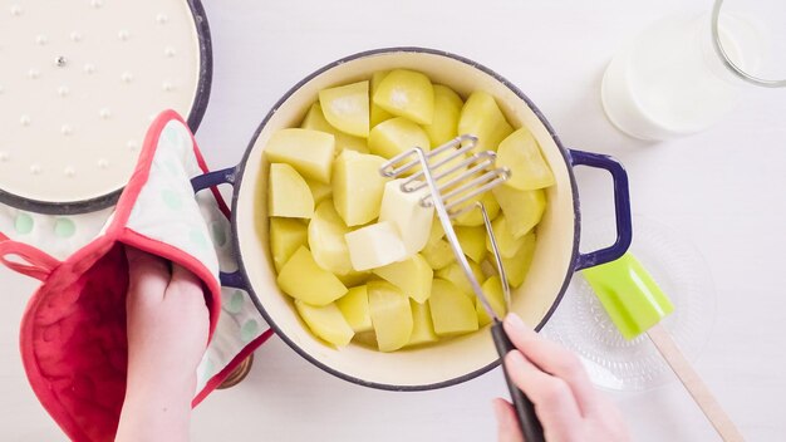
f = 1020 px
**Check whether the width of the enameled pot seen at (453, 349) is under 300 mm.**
Yes.

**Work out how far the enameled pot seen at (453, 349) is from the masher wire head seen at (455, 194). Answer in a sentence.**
The distance from the enameled pot seen at (453, 349) to the masher wire head seen at (455, 194) is 119 mm.

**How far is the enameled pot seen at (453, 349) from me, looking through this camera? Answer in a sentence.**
The distance from the camera to the enameled pot seen at (453, 349) is 721 mm.

